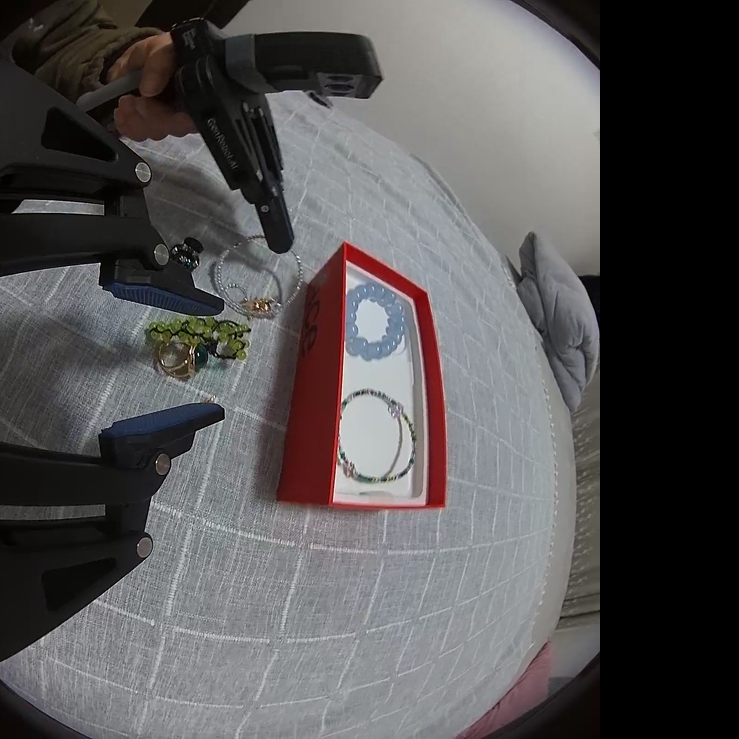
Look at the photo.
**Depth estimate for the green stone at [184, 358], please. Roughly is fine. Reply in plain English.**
From the viewpoint of this photo, the green stone at [184, 358] is 16 centimeters away.

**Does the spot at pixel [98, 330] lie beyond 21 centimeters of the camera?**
no

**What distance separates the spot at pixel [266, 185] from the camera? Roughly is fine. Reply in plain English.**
The spot at pixel [266, 185] lies at roughly 13 centimeters from the camera.

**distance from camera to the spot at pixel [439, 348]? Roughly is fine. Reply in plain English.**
From where the picture was taken, the spot at pixel [439, 348] is about 30 centimeters away.

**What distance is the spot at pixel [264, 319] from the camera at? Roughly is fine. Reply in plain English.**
The z-distance from the camera to the spot at pixel [264, 319] is 21 centimeters.

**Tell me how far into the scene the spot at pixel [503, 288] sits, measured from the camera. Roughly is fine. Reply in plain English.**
The camera sees the spot at pixel [503, 288] at a depth of 61 centimeters.

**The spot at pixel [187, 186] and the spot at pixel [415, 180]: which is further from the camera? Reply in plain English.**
Given the spot at pixel [187, 186] and the spot at pixel [415, 180], the farther one from the lens is the spot at pixel [415, 180].

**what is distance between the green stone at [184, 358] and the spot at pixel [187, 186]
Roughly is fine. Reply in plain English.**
The real-world distance between the green stone at [184, 358] and the spot at pixel [187, 186] is approximately 18 centimeters.

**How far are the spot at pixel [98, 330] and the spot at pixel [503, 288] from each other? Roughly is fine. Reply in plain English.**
From the spot at pixel [98, 330] to the spot at pixel [503, 288] it is 88 centimeters.

